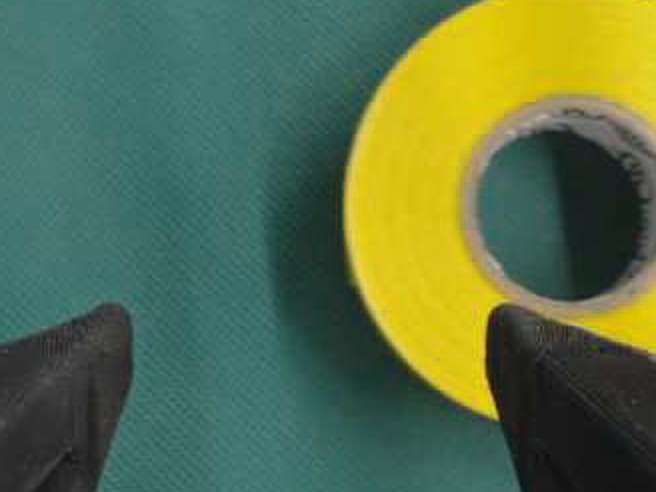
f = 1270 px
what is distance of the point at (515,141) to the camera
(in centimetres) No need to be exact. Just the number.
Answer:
23
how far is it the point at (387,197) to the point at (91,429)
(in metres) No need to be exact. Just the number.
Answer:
0.07
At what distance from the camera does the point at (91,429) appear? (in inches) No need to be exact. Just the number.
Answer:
6
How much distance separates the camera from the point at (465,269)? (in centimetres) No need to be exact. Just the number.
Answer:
21
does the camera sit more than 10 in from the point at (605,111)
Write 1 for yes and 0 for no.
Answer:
0
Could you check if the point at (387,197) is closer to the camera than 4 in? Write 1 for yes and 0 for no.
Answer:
0
